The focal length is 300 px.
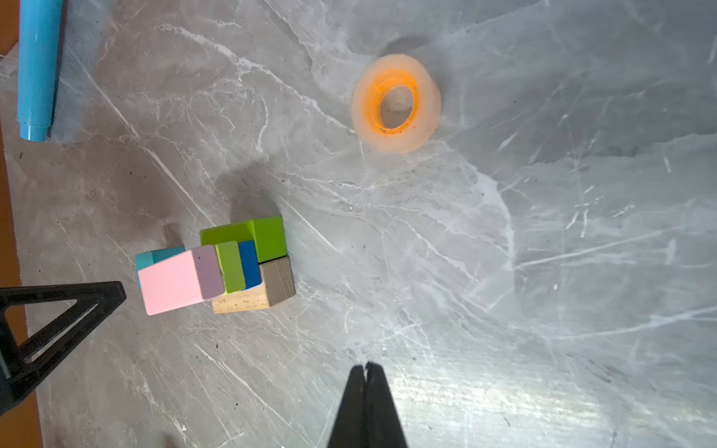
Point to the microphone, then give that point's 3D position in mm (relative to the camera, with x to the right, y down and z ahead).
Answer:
(38, 47), at (-392, -205, 374)

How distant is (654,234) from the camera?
138 millimetres

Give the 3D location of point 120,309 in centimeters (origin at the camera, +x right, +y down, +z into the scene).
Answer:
(-28.0, 9.4, 37.4)

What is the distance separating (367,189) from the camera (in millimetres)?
206

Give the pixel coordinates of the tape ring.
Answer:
(396,103)

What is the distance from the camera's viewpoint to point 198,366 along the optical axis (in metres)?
0.311

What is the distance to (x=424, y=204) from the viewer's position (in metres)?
0.188

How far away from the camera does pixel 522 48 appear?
0.508 feet

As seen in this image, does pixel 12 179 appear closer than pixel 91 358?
No

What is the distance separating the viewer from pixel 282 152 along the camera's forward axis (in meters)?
0.238

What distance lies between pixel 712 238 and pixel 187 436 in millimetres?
433

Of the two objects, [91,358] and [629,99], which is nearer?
[629,99]

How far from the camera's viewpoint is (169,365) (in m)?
0.334

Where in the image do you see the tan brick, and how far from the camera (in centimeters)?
[243,304], 22.9 centimeters

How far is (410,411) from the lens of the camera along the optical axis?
0.205m

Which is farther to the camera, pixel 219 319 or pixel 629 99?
pixel 219 319

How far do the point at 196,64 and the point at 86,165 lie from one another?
232 millimetres

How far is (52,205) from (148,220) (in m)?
0.238

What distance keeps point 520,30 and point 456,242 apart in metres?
0.114

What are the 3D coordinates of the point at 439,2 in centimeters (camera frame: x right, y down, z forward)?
(4.8, -12.3, 17.3)
